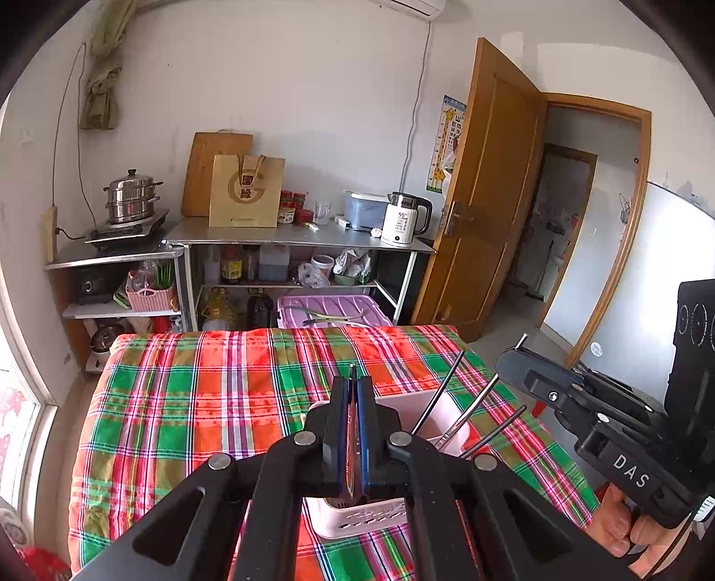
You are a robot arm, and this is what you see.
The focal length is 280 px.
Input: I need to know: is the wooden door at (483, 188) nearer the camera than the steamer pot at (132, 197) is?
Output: No
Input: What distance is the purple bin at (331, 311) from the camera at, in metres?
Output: 1.383 metres
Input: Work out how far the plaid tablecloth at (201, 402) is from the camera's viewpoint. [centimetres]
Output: 34.9 centimetres
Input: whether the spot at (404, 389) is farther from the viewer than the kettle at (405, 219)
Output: No
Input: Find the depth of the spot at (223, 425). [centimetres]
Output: 32.7 centimetres
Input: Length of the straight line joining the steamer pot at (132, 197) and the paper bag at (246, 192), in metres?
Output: 0.518 metres
